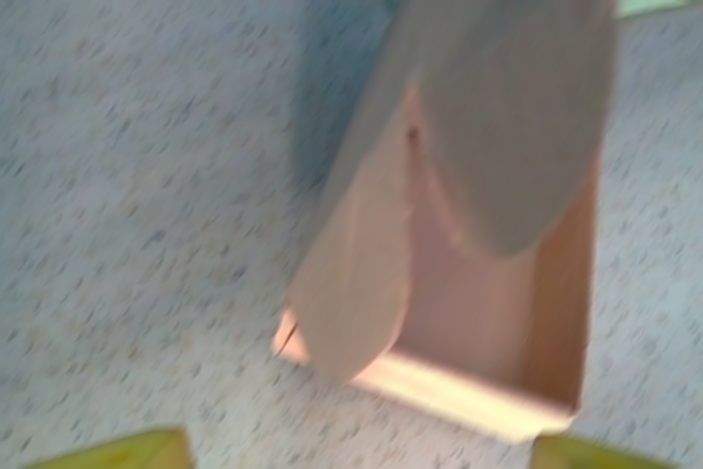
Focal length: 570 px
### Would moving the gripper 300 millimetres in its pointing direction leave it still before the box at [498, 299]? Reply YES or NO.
NO

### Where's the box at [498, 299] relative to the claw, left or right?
right

